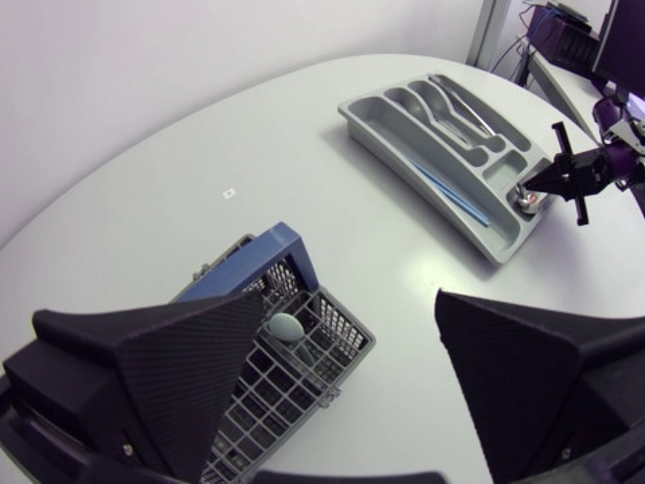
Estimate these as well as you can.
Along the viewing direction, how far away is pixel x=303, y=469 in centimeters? about 26.2cm
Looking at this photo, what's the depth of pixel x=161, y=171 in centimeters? about 48.3cm
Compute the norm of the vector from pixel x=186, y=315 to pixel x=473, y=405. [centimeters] about 8.1cm
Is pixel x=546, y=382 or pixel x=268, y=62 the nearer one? pixel x=546, y=382
